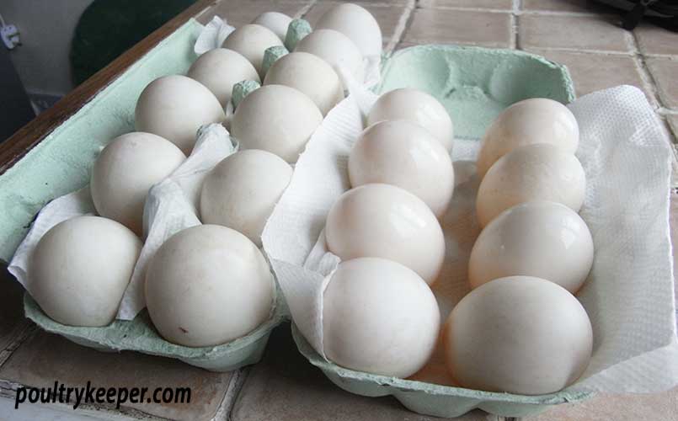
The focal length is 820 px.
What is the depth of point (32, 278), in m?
0.334
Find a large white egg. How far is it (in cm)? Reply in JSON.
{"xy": [517, 337], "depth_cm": 30.6}
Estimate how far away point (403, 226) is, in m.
0.339
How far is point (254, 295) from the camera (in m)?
0.325
